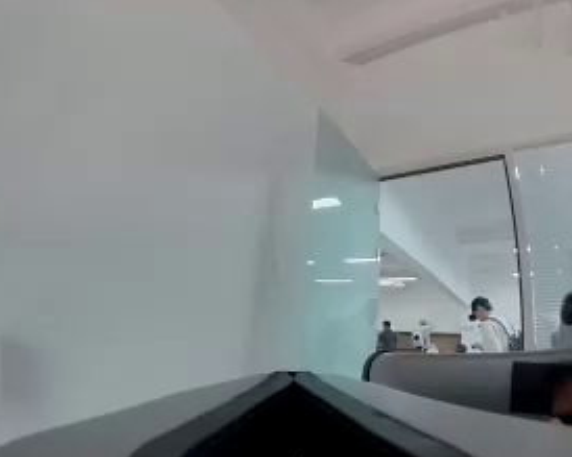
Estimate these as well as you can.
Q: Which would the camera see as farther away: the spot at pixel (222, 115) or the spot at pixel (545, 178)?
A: The spot at pixel (545, 178) is more distant.
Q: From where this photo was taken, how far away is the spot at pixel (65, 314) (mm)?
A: I'd say 686 mm.
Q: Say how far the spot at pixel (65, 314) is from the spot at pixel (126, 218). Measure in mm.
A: Somewhere around 308 mm.
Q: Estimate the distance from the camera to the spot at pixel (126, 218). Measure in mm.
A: The spot at pixel (126, 218) sits about 846 mm away.
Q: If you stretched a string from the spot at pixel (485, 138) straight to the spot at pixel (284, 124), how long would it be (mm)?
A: That's roughly 1298 mm.
